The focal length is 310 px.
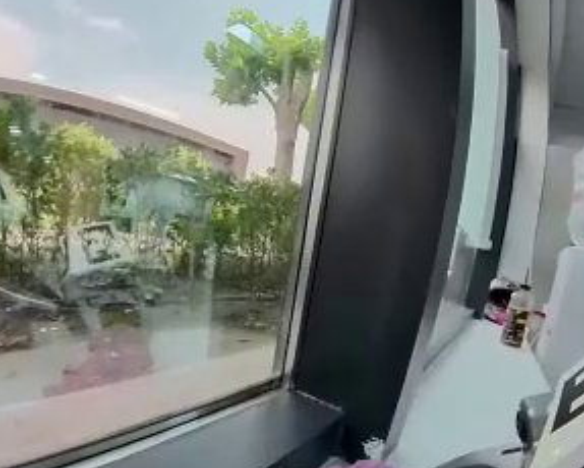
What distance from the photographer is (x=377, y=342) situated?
0.255 metres

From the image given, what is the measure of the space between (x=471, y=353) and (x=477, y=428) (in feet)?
1.672

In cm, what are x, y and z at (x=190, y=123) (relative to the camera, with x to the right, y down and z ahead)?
(-7.1, -8.2, 22.2)

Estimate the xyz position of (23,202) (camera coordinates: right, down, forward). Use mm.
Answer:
(-143, -26, 139)

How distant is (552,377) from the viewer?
1.069 meters

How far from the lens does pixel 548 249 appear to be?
2.128m

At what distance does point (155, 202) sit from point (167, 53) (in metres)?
0.104

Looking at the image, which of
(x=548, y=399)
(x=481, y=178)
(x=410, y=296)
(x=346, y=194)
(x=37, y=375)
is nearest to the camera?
(x=548, y=399)

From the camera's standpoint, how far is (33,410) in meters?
0.129

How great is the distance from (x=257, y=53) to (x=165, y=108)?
0.108 m

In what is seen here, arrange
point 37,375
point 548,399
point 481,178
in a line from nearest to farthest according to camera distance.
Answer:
point 548,399
point 37,375
point 481,178

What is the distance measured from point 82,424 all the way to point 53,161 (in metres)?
0.166

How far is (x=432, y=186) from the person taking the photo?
25.3 cm

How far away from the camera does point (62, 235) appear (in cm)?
15.5

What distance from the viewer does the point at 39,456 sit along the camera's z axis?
0.395ft

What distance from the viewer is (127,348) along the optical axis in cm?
18.4

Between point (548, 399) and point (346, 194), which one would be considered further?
point (346, 194)

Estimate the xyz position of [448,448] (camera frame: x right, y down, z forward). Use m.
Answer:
(0.197, 0.246, 0.288)

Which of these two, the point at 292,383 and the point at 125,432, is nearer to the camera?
the point at 125,432

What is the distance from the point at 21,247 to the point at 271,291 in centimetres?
21.1

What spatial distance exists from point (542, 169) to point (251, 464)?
2985mm

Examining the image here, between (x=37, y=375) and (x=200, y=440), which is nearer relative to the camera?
(x=37, y=375)

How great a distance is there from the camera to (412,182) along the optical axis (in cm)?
26.4
